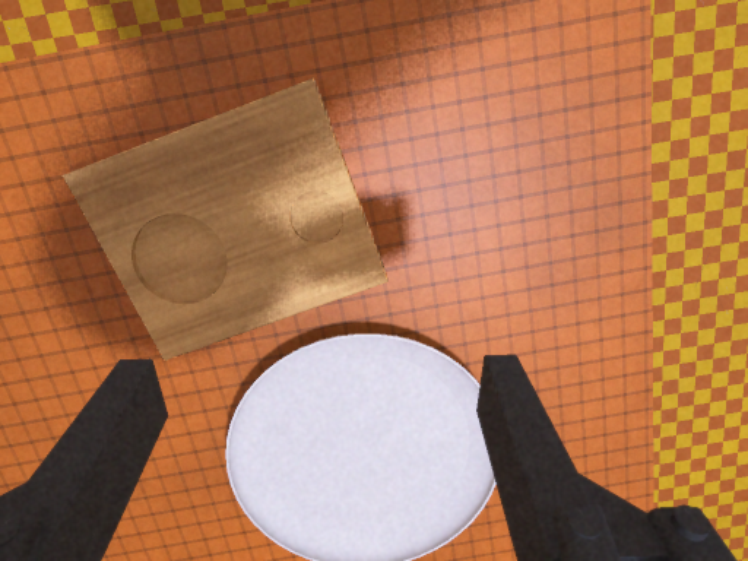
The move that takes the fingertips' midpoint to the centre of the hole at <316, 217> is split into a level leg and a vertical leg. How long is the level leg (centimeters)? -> 2 cm.
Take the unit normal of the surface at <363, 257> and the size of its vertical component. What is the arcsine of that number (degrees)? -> 90 deg.
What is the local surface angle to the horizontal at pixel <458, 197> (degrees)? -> 0 deg.
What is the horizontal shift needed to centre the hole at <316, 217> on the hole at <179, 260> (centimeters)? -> 6 cm.
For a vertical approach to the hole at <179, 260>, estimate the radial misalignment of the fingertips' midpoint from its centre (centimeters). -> 6 cm.
